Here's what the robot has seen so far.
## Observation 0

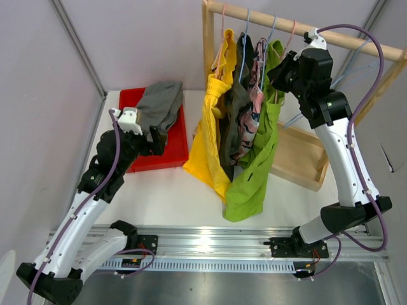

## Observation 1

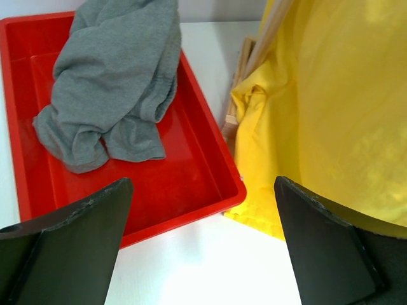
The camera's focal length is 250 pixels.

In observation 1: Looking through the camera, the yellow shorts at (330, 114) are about 264 millimeters away.
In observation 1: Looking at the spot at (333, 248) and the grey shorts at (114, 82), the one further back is the grey shorts at (114, 82).
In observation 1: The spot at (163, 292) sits 355 millimeters from the camera.
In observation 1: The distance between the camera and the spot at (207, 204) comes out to 418 millimeters.
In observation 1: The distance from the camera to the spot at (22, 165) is 331 millimeters.
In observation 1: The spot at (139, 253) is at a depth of 372 millimeters.
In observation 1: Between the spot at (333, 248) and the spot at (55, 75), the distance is 477 millimeters.
